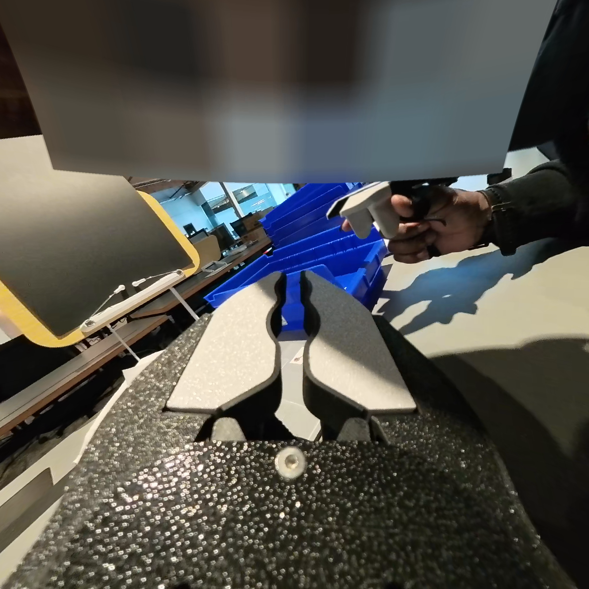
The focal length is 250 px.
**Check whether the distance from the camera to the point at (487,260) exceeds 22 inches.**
No

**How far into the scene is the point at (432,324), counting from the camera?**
27.9 centimeters

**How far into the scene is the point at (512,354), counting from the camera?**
20.5 centimeters

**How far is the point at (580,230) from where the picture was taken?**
28.2 centimeters

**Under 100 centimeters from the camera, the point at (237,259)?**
No

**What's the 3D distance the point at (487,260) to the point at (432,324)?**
14.9 centimeters

